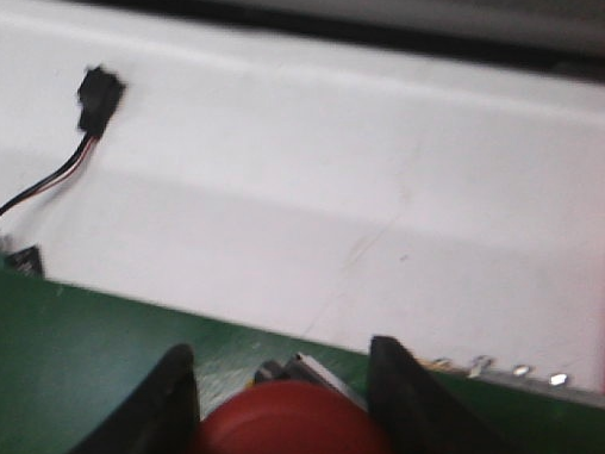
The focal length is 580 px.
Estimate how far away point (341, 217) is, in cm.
31.4
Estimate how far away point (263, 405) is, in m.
0.092
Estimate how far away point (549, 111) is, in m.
0.315
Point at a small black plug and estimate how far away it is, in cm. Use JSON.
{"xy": [99, 92], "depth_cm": 34.3}
